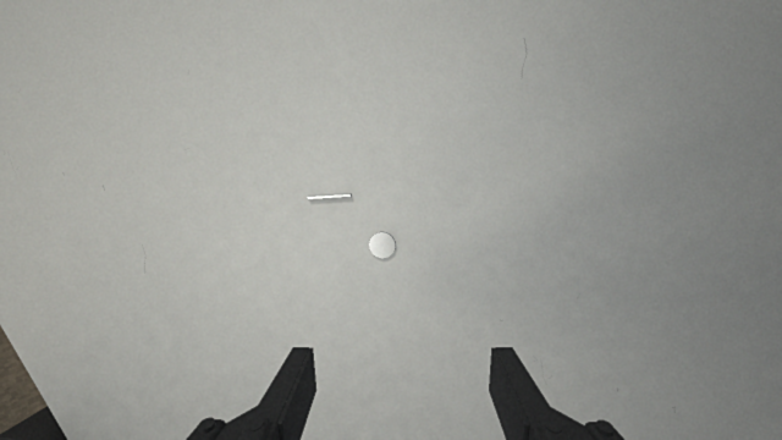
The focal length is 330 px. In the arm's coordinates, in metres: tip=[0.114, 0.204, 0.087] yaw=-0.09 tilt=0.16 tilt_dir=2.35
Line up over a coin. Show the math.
Coin: at (381, 245)
Spot straight below the gripper: (418, 282)
Error right in the picture ~ -0.028 m
Error up in the picture ~ 0.030 m
Picture right, in the arm's axes = (cos(yaw), sin(yaw)) = (cos(-0.09), sin(-0.09)) = (0.996, -0.090)
Picture up, in the arm's axes = (-sin(yaw), cos(yaw)) = (0.090, 0.996)
Move = error right * picture right + error up * picture up = -0.028 * (0.996, -0.090) + 0.030 * (0.090, 0.996) = (-0.025, 0.032) m
Goal = tip + move = (0.114, 0.204) + (-0.025, 0.032) = (0.089, 0.236) m
Length of the move = sqrt((-0.025)**2 + 0.032**2) = 0.041 m
Lined up already (within 0.02 m)? 0.041 >= 0.02, so no
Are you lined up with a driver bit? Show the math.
Driver bit: at (330, 196)
Spot straight below the gripper: (418, 282)
Error right in the picture ~ -0.067 m
Error up in the picture ~ 0.067 m
Picture right, in the arm's axes = (cos(yaw), sin(yaw)) = (cos(-0.09), sin(-0.09)) = (0.996, -0.090)
Picture up, in the arm's axes = (-sin(yaw), cos(yaw)) = (0.090, 0.996)
Move = error right * picture right + error up * picture up = -0.067 * (0.996, -0.090) + 0.067 * (0.090, 0.996) = (-0.061, 0.073) m
Goal = tip + move = (0.114, 0.204) + (-0.061, 0.073) = (0.053, 0.277) m
Length of the move = sqrt((-0.061)**2 + 0.073**2) = 0.095 m
Lined up (within 0.02 m)? 0.095 >= 0.02, so no
